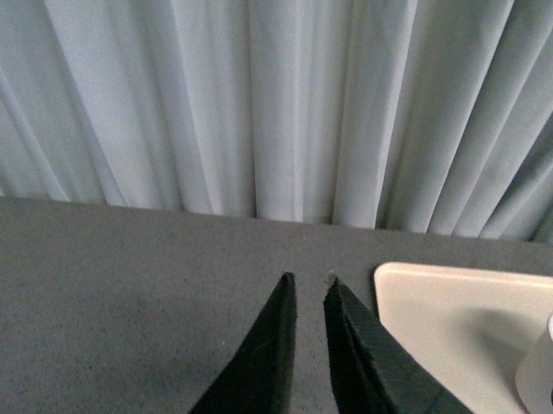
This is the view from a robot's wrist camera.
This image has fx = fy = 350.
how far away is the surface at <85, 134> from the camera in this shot roughly 20.8 inches
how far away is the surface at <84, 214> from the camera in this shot roughly 23.5 inches
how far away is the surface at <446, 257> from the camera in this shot roughly 19.9 inches
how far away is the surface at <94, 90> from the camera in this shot roughly 18.6 inches
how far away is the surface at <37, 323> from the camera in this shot roughly 15.6 inches
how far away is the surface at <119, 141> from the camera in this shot roughly 21.0 inches
